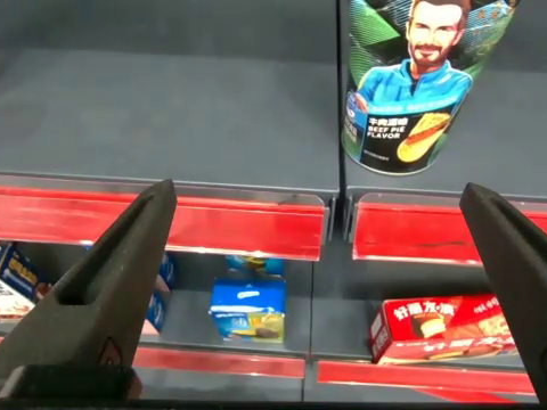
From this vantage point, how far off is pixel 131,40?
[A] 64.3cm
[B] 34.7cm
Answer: B
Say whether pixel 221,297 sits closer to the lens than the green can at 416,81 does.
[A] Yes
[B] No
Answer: B
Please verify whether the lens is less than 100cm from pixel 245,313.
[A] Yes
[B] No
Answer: A
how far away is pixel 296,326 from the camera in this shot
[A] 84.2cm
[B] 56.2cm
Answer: B
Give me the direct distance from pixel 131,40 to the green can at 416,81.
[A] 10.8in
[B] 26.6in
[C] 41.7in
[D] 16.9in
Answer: A
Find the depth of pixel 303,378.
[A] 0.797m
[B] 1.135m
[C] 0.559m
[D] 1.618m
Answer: C
